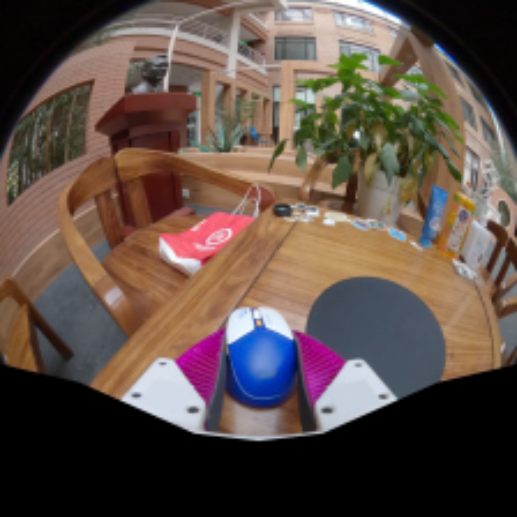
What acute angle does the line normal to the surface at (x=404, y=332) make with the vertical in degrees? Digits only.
0
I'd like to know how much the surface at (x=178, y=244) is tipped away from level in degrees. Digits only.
23
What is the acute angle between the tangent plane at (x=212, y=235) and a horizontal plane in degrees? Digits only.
18
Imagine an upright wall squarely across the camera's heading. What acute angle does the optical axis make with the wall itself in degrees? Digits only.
54
